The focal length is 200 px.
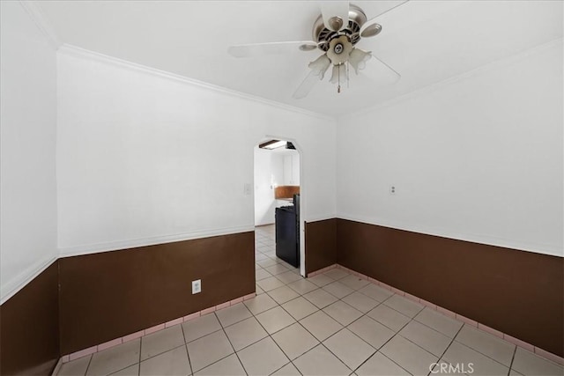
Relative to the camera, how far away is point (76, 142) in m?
1.52

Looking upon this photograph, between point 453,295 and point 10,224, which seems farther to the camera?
point 453,295

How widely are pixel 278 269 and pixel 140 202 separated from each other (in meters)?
2.19

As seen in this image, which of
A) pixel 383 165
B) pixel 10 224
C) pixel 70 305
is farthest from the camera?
pixel 383 165

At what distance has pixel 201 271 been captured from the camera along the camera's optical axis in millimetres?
2061

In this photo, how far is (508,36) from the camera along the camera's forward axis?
142 cm

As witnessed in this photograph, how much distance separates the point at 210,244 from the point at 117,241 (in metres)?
0.76

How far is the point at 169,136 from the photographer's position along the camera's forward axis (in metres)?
1.88

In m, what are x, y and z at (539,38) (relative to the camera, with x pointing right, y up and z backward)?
(1.84, 1.07, -1.45)

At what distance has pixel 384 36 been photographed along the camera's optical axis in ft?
4.45

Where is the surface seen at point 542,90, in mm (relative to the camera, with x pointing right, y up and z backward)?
(1983, 745, -1541)

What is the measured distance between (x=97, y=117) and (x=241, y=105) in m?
1.26

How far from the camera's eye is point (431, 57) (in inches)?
64.2

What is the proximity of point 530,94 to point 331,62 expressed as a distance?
166 cm

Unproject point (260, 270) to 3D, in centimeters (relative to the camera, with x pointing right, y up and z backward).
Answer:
(-34, -129, -315)

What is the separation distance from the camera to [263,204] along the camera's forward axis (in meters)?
6.23

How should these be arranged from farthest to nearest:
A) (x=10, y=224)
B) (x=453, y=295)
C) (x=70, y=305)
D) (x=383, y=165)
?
(x=383, y=165) > (x=453, y=295) > (x=70, y=305) > (x=10, y=224)

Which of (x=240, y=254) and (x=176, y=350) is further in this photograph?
(x=240, y=254)

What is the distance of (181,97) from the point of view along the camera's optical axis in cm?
194

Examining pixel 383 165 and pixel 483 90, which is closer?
pixel 483 90

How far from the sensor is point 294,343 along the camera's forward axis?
171 cm

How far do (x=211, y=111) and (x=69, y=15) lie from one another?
1067 mm

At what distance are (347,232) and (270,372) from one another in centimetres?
201
